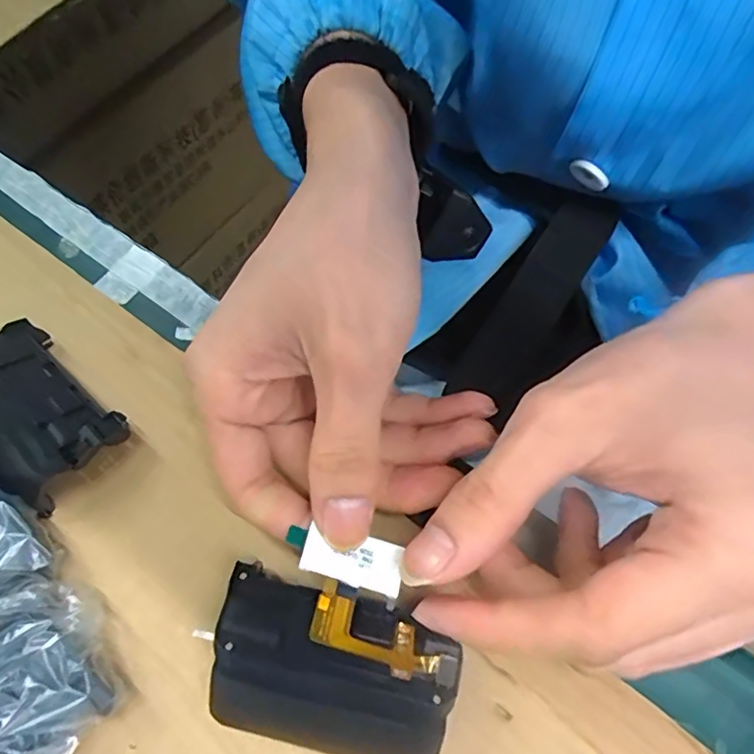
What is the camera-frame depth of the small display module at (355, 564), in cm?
17.5
